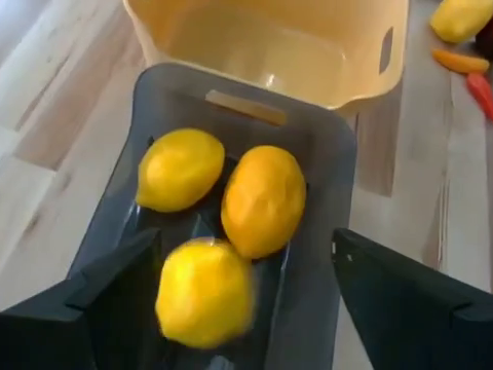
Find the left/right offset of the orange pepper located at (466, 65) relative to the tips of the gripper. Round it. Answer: Right 10 inches.
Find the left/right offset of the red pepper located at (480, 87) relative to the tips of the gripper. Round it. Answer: Right 10 inches.
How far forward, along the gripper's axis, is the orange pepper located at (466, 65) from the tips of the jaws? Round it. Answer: ~11 inches.
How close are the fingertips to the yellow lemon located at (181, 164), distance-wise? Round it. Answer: ~5 inches.
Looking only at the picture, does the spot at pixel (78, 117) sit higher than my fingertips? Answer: Yes.
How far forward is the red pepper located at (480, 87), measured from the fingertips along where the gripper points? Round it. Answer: ~10 inches.
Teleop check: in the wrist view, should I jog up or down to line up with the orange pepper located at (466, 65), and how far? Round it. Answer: Up 2 inches.
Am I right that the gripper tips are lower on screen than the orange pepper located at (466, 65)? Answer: Yes.
